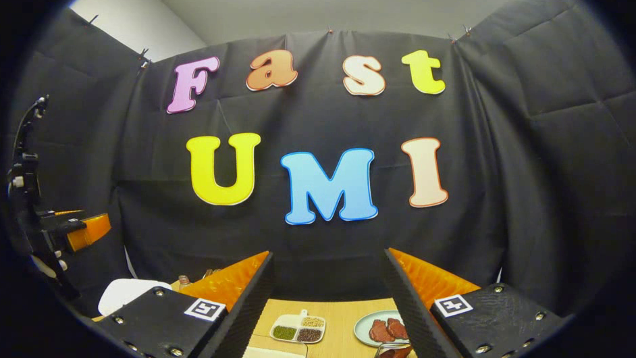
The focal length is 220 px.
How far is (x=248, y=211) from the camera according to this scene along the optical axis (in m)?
0.794

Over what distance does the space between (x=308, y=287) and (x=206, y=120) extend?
2.934 ft

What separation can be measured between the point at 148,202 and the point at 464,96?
162.2 centimetres

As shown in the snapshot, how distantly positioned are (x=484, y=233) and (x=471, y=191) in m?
0.217

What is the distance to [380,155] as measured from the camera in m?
0.804

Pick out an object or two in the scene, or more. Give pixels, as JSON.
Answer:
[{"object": "wooden spoon", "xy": [394, 356]}, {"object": "table", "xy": [351, 354]}]

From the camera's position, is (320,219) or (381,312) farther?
(320,219)

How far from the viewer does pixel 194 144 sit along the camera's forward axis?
80.9cm

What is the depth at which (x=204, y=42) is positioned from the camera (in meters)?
1.865

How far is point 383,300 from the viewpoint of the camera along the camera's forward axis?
0.656m

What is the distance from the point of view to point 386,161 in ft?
2.626

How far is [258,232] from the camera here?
0.789 m

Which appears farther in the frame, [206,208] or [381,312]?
[206,208]

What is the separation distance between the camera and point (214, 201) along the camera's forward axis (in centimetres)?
78.5

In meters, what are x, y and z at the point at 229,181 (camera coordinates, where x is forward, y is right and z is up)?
(0.799, -0.347, -0.015)

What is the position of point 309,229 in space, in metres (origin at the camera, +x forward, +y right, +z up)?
(0.789, -0.032, -0.213)

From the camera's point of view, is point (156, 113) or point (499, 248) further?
point (156, 113)

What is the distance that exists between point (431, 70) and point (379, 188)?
2.387ft
